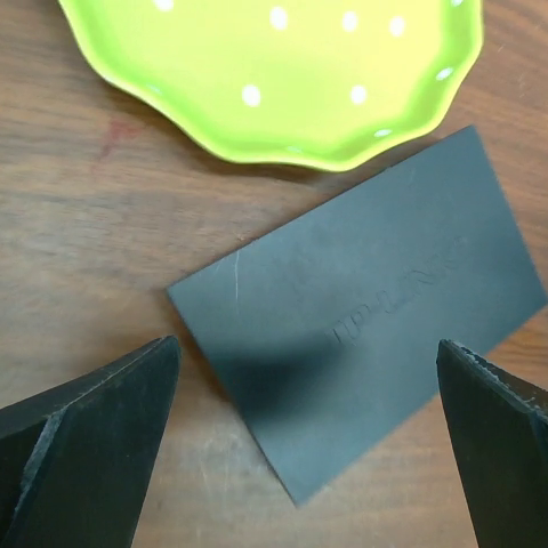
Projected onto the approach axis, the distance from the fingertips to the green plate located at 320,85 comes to 11.6cm.
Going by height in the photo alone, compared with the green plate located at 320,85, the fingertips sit lower.
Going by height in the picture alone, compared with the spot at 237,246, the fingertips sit lower.
